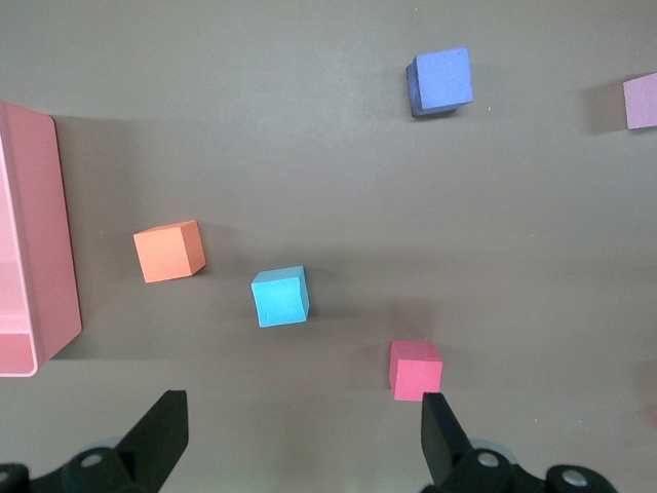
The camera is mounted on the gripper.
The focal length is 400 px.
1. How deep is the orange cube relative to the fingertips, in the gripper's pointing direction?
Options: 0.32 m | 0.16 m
0.32 m
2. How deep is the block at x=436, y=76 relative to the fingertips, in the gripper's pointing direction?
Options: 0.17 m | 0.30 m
0.30 m
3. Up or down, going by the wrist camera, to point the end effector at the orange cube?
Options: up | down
up
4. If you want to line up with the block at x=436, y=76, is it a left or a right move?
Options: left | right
right
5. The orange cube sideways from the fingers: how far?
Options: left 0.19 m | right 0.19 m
left 0.19 m
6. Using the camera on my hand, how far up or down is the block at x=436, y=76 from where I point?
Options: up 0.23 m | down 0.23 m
up 0.23 m
